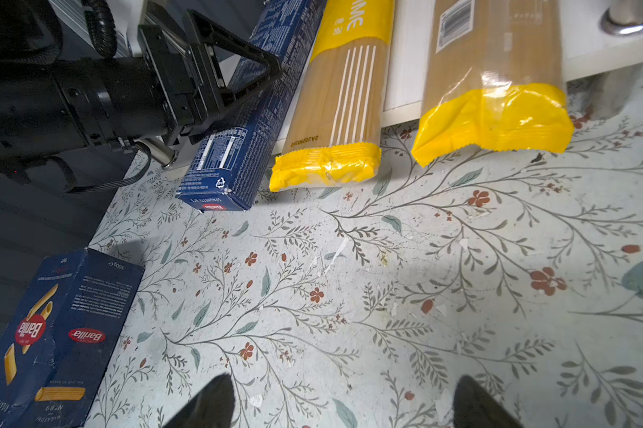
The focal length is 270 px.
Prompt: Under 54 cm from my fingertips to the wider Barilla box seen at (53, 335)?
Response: Yes

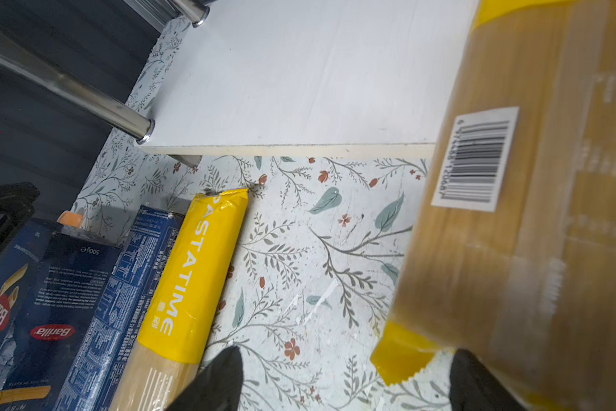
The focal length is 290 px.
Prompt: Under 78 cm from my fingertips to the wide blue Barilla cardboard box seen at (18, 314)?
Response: Yes

